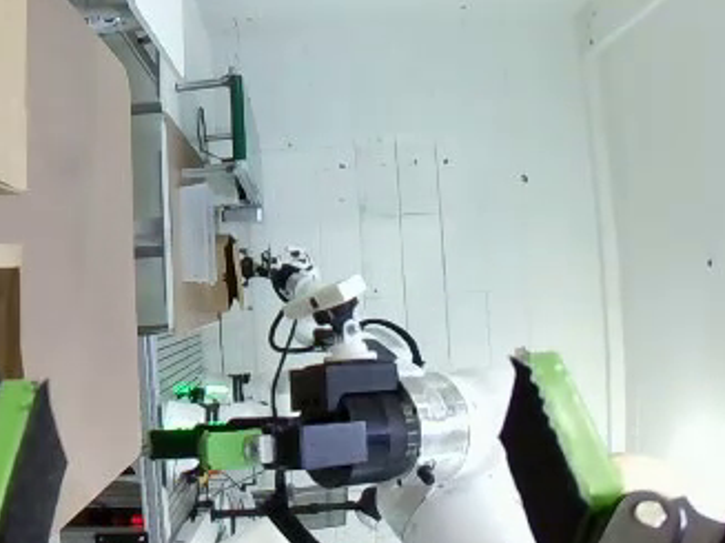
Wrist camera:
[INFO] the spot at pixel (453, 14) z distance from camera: 377 cm
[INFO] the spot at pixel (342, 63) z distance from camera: 379 cm
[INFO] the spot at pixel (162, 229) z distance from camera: 201 cm
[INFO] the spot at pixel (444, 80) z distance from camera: 378 cm
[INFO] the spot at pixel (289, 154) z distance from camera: 376 cm
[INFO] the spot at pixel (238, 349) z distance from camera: 343 cm
